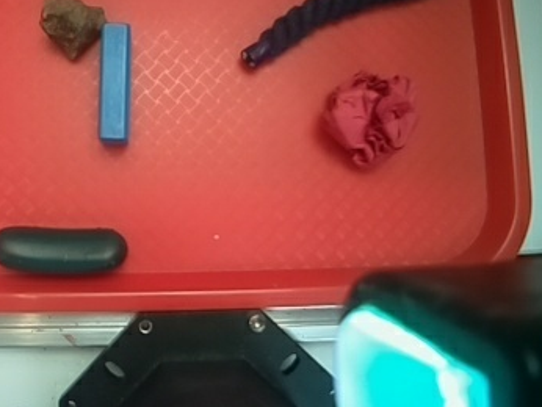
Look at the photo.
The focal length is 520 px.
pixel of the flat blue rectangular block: (x=115, y=83)
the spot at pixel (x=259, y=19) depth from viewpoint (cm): 31.6
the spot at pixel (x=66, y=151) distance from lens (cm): 28.7
